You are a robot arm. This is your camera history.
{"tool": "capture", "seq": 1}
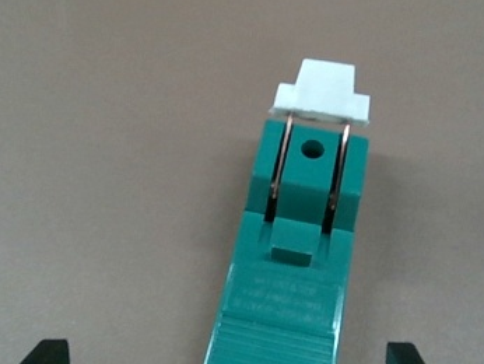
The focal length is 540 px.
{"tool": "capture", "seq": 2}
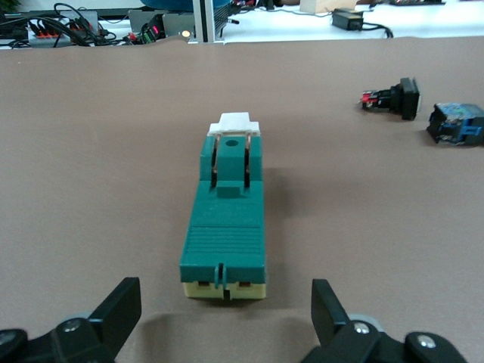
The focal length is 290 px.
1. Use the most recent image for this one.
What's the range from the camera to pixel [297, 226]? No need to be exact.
Depth: 20 centimeters.
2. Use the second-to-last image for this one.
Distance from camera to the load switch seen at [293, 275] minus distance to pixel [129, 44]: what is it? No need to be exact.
Depth difference is -11 centimeters.
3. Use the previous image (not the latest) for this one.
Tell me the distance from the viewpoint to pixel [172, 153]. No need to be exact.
It's about 26 centimeters away.
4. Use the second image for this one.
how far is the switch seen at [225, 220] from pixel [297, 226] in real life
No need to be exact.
About 6 centimeters apart.
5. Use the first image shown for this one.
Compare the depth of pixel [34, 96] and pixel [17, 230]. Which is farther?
Pixel [34, 96], it's more distant.
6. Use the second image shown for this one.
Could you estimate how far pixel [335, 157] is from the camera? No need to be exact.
About 27 centimeters.
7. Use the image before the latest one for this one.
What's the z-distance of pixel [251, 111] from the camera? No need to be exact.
Roughly 27 centimeters from the viewpoint.
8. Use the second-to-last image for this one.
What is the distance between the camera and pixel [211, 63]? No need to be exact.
About 29 centimeters.
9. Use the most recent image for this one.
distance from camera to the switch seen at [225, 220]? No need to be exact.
Around 17 centimeters.
